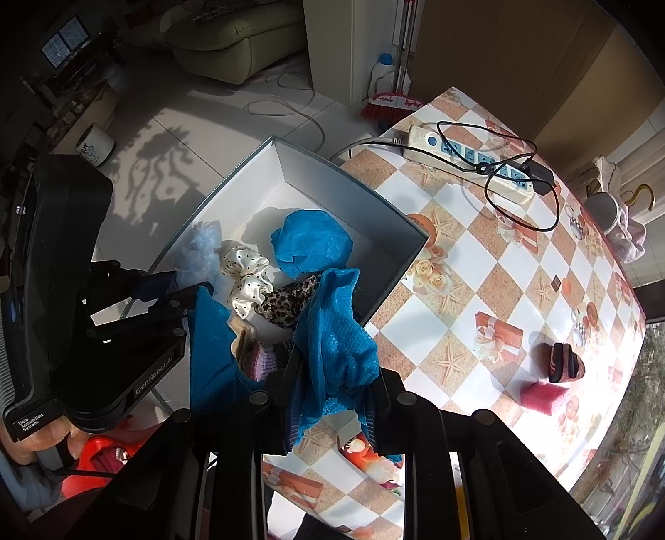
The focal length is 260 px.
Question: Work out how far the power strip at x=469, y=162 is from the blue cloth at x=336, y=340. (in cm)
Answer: 33.5 cm

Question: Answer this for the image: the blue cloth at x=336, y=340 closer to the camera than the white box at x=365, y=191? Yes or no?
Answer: yes

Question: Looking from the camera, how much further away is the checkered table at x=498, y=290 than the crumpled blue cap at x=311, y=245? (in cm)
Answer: 6.3 cm

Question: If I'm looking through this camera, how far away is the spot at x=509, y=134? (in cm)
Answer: 35.9 cm

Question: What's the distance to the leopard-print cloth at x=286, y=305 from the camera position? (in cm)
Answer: 28.1 cm

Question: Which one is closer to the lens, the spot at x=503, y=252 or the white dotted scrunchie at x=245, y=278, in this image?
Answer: the white dotted scrunchie at x=245, y=278

